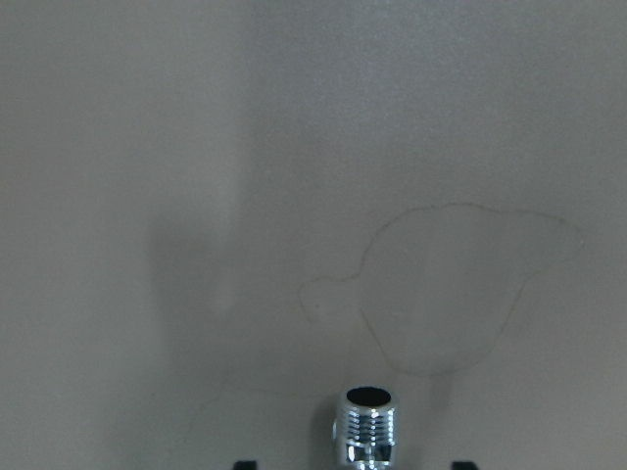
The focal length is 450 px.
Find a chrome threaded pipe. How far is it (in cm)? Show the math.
Position in the image: (364, 431)
Edge pixels: (333, 426), (395, 429)
Size in pixels = √((395 − 333)² + (429 − 426)²) = 62 px
Physical size ≈ 2.0 cm
Distance from the camera = focal length × physical size ÷ size in pixels = 450 × 2.0 ÷ 62 = 14.5 cm
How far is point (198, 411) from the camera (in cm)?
18.0
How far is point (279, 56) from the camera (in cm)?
16.2
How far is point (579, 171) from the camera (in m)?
0.168
